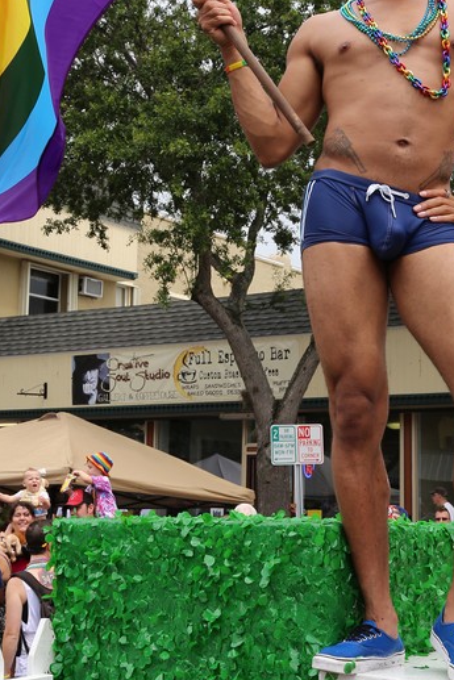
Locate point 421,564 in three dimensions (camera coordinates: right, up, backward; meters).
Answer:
(0.66, -0.76, -3.83)

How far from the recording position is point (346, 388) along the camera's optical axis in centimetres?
335

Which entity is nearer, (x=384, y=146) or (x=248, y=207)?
(x=384, y=146)

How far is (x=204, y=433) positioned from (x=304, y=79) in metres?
18.1

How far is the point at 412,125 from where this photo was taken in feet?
10.9

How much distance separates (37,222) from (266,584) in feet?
74.7

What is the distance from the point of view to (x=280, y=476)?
57.7ft

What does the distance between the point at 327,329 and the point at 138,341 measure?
1833 cm

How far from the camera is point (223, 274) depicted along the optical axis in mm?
17114

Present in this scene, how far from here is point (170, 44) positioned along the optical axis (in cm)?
1678

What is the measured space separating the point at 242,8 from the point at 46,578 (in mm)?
11512

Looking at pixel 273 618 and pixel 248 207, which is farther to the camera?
pixel 248 207

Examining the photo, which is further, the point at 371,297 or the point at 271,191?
the point at 271,191

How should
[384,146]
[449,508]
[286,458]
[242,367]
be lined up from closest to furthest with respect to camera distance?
[384,146] < [286,458] < [449,508] < [242,367]

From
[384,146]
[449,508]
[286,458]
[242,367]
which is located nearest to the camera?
[384,146]

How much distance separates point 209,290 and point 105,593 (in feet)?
47.8

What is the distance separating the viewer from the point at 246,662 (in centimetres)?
339

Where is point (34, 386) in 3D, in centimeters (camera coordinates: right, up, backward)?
(-387, -92, -2286)

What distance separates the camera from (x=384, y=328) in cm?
344

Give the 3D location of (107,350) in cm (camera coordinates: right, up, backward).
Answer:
(-232, -20, -2193)

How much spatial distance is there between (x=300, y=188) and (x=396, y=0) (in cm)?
1353

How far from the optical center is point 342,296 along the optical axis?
3.34m

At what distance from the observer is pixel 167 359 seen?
2111 centimetres
